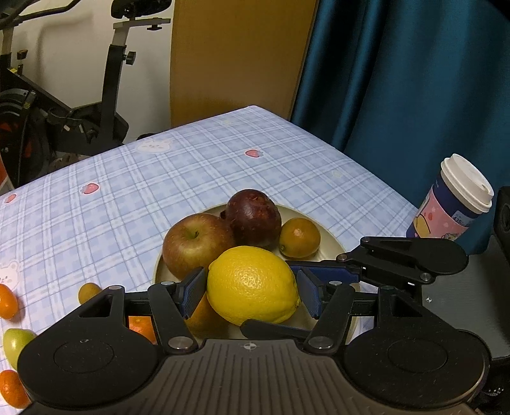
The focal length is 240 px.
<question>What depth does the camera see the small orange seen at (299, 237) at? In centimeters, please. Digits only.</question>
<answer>23.1</answer>
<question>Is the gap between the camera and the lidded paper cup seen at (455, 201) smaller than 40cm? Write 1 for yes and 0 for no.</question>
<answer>1</answer>
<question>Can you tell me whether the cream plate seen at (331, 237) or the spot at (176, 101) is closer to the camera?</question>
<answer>cream plate seen at (331, 237)</answer>
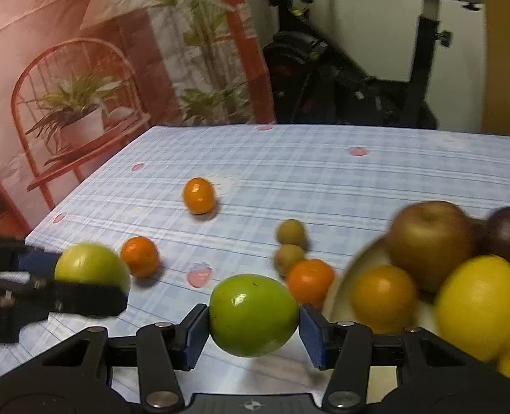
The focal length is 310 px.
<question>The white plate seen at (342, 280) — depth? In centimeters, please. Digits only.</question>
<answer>20.1</answer>
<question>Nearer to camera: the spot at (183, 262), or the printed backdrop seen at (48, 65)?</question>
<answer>spot at (183, 262)</answer>
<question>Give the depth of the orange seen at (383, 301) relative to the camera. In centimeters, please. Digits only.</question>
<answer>16.1</answer>
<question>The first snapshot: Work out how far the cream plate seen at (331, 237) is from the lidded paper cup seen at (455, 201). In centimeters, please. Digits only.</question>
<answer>16.1</answer>
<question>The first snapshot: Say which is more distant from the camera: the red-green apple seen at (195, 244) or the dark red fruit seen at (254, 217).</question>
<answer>dark red fruit</answer>
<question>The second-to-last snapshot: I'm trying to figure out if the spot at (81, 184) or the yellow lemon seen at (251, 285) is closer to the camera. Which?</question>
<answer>yellow lemon seen at (251, 285)</answer>
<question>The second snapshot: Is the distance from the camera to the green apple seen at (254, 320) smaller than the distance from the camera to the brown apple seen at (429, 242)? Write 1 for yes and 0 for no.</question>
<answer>1</answer>
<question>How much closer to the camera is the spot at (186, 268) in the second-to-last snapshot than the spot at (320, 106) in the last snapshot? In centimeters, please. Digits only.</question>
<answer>100.7</answer>
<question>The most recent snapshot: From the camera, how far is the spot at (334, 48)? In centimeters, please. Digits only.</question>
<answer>99.2</answer>
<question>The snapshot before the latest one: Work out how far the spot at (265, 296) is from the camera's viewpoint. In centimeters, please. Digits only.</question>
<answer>12.6</answer>
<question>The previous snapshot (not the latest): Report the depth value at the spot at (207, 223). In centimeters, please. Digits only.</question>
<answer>19.6</answer>
